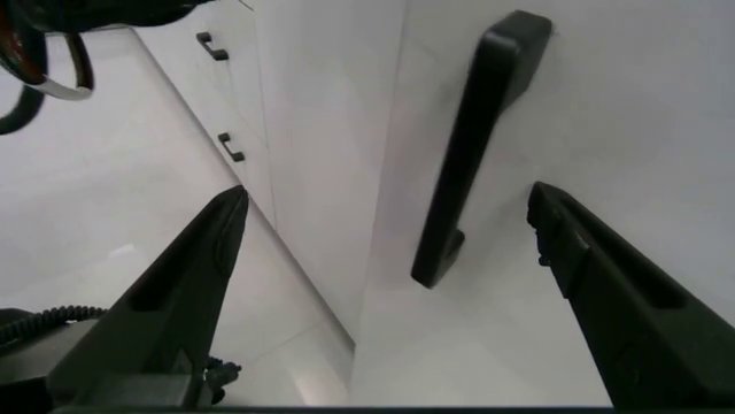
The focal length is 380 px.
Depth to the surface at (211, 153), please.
106.9 cm.
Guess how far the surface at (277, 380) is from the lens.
67.8 cm.
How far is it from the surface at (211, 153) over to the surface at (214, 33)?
46.8 cm.
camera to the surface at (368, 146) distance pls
36.4 cm.
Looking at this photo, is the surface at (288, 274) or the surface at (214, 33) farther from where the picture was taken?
The surface at (288, 274).
